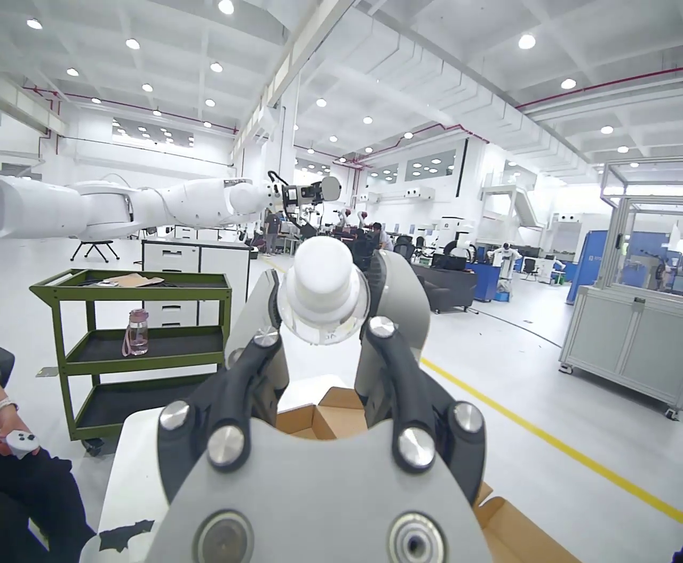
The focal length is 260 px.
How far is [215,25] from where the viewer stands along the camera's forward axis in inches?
121.30

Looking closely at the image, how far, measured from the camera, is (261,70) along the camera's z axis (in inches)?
156.73

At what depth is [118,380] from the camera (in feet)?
4.93

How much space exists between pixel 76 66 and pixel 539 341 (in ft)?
27.07

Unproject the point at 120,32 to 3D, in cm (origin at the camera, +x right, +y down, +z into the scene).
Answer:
(-308.3, -348.6, 331.2)

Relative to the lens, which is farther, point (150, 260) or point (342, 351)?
point (342, 351)

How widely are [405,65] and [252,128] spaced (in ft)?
11.15

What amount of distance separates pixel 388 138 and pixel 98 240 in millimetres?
6449

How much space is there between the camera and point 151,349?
117.7cm

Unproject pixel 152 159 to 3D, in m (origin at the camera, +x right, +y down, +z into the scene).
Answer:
(-4.405, -2.737, 6.045)

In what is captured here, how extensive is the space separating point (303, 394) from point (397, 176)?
6.22 metres

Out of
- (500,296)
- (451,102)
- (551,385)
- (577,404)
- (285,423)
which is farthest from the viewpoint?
(500,296)

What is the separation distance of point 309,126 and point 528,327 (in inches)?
220.93

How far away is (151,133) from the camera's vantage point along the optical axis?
600.4cm

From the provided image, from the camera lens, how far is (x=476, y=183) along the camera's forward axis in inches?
193.21

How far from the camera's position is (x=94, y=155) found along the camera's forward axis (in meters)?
5.65

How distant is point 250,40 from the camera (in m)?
3.33

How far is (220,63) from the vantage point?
12.842 ft

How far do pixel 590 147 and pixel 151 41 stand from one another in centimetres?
761.5

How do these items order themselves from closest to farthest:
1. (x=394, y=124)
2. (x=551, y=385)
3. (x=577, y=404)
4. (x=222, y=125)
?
(x=577, y=404) → (x=551, y=385) → (x=394, y=124) → (x=222, y=125)

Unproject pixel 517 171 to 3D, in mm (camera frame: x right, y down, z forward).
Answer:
(3860, -2076, 5066)

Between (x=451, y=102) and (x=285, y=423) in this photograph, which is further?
(x=451, y=102)

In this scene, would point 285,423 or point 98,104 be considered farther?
point 98,104
